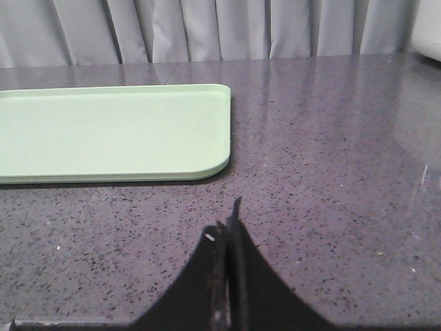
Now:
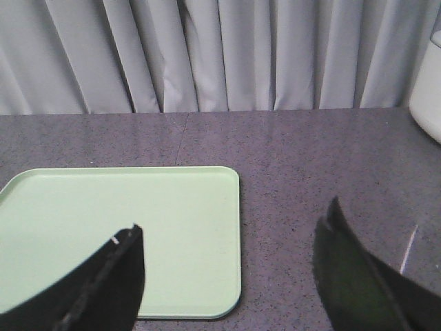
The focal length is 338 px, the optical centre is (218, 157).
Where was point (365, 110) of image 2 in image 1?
[366, 55]
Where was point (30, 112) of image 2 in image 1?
[13, 65]
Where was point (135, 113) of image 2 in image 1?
[122, 63]
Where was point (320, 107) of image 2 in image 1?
[318, 54]
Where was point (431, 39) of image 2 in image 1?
out of view
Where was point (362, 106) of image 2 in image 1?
[362, 52]
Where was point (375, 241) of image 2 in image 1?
[387, 126]
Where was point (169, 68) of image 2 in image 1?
[159, 10]
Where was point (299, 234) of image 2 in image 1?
[298, 126]
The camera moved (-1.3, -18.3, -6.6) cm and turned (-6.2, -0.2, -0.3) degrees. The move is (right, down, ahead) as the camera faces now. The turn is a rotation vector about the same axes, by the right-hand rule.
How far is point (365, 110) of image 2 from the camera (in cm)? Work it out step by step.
Match in image 1: (366, 55)
Lens distortion: small
Corrected for the turn = (366, 55) rotated by (6.2, 0.2, 0.3) degrees = (374, 14)
Shift in y = 14 − 110 = -96 px
Pixels from centre = 14 − 157 = -143 px
Depth = (focal length × move down − pixels from centre × move ahead) ÷ shift = (338 × (-18.3) − (-143) × (-6.6)) ÷ (-96) = (-6185.4 − 943.8) ÷ (-96) = -7129.2 ÷ (-96) = 74.3 cm
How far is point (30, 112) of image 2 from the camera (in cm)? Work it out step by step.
Match in image 1: (13, 65)
Lens distortion: small
Corrected for the turn = (13, 65) rotated by (6.2, 0.2, 0.3) degrees = (8, 23)
Shift in y = 23 − 112 = -89 px
Pixels from centre = 23 − 157 = -134 px
Depth = (focal length × move down − pixels from centre × move ahead) ÷ shift = (338 × (-18.3) − (-134) × (-6.6)) ÷ (-89) = (-6185.4 − 884.4) ÷ (-89) = -7069.8 ÷ (-89) = 79.4 cm
